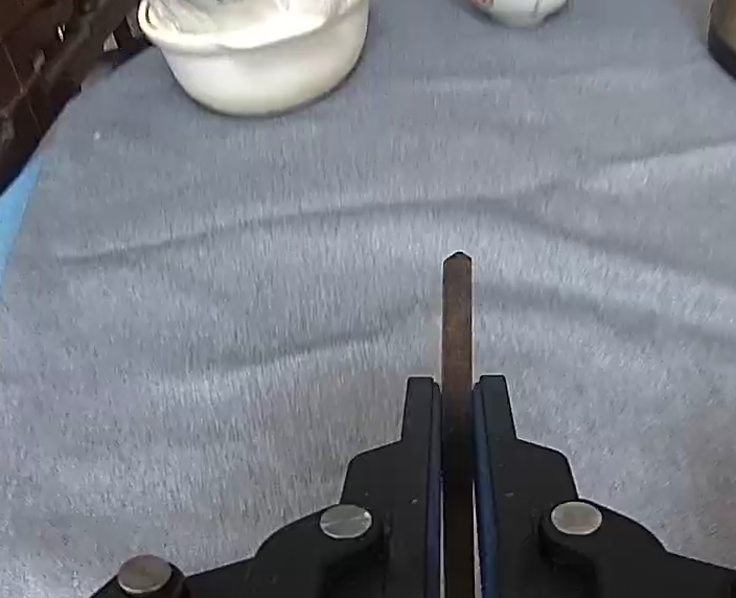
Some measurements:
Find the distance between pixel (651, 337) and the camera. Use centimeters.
The depth is 30.2 centimeters.

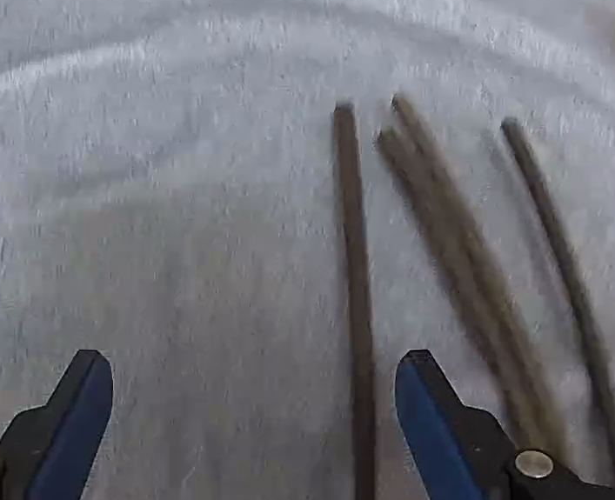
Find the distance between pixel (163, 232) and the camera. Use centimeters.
The depth is 16.7 centimeters.

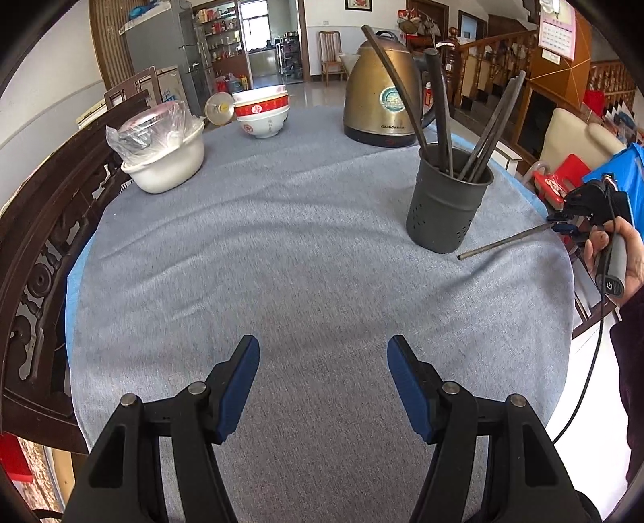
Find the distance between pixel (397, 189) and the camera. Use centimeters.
The depth is 33.2 centimeters.

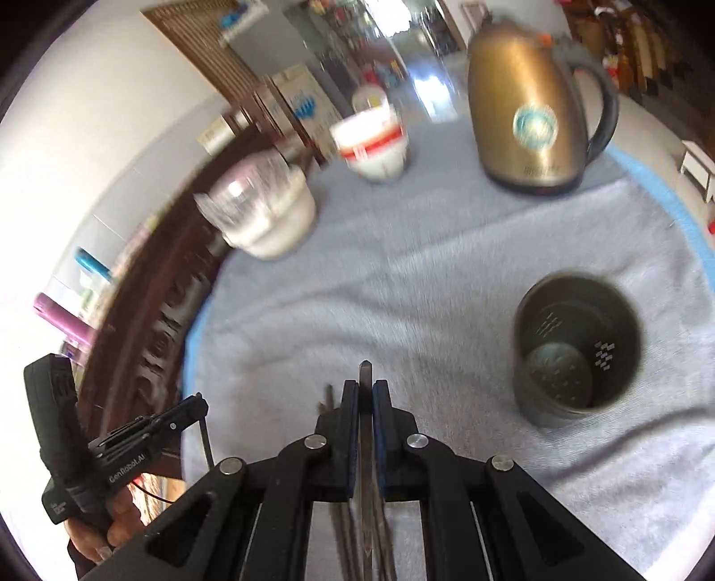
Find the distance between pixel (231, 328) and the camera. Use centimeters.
The depth is 42.6 centimeters.

